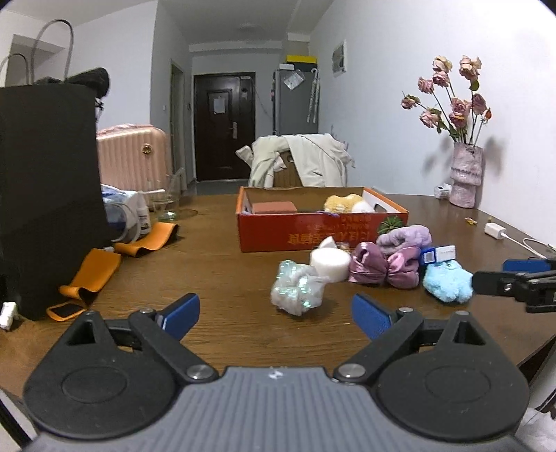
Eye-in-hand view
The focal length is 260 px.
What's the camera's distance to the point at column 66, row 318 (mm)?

249 millimeters

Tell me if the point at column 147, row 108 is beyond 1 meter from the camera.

yes

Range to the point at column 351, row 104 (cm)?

199.9 centimeters

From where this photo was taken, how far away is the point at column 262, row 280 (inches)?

14.8 inches

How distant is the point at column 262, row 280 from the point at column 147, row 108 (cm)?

278.9 centimeters

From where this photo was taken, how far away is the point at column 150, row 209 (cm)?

65.0 centimeters

